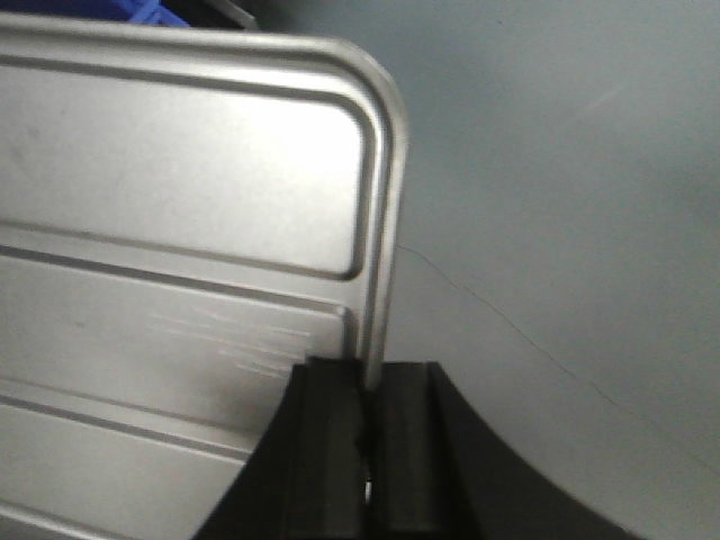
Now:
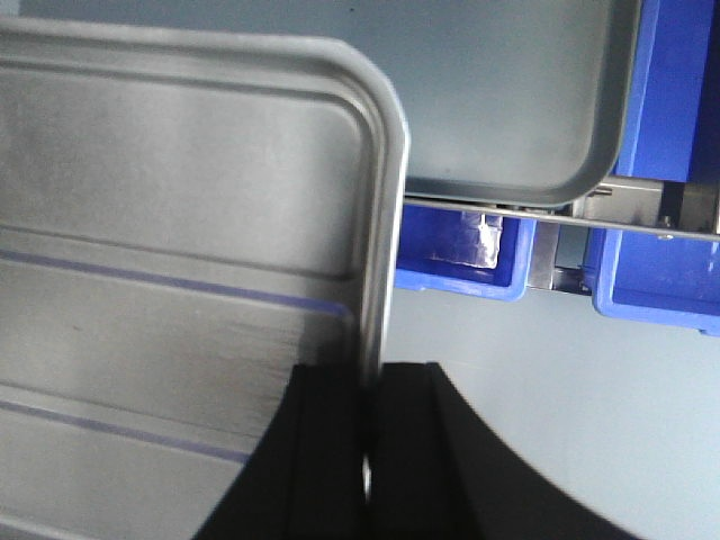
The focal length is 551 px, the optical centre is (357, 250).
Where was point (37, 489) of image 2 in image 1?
[40, 485]
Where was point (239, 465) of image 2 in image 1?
[239, 459]
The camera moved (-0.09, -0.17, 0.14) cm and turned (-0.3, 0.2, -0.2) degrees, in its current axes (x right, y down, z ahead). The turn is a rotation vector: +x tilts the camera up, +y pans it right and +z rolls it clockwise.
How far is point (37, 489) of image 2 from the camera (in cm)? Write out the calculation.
Match in image 1: (40, 485)
Lens distortion: small
Corrected for the turn = (40, 485) rotated by (0.3, -0.2, 0.2) degrees = (37, 481)
Parallax in y = 481 - 489 = -8 px, too small to triangulate
Depth by eye ≈ 15.3 cm
